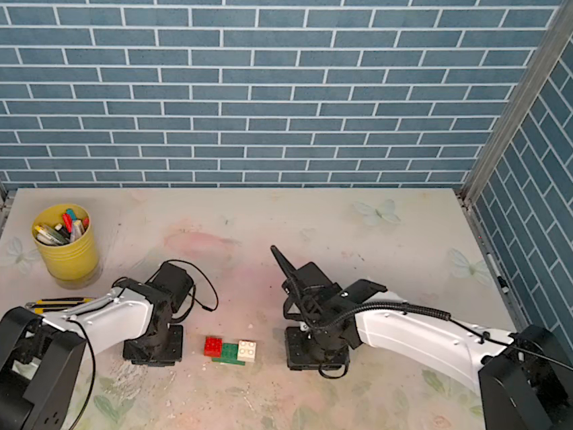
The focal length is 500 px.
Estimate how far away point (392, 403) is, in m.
0.903
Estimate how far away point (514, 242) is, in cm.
111.2
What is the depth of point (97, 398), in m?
0.902
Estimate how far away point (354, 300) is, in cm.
65.5
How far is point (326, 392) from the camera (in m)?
0.916
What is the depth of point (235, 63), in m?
0.993
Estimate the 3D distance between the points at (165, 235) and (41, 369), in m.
0.683
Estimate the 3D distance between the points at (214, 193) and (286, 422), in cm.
58.9
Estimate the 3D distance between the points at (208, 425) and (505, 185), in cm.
86.0
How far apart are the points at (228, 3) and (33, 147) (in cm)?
56.4
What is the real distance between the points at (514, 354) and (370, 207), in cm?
73.9
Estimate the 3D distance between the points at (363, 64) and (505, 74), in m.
0.301
